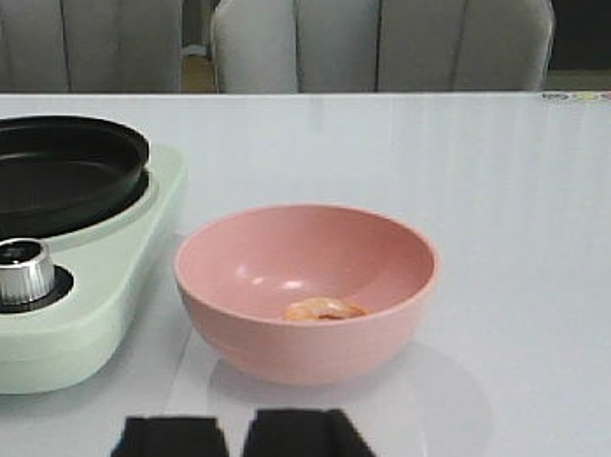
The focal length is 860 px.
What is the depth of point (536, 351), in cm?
45.3
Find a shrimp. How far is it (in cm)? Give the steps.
Position in the image: (319, 307)
Edges: (285, 309), (361, 306)
Size in pixels = sqrt((361 - 285)^2 + (309 - 306)^2) = 76 px
Actual size: about 4.1 cm
Distance from the camera = focal length * actual size / size in pixels = 860 * 4.1 / 76 = 46.4 cm
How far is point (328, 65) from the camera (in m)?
1.321
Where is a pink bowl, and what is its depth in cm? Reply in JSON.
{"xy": [249, 263], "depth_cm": 48.1}
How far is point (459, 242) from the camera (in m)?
0.570
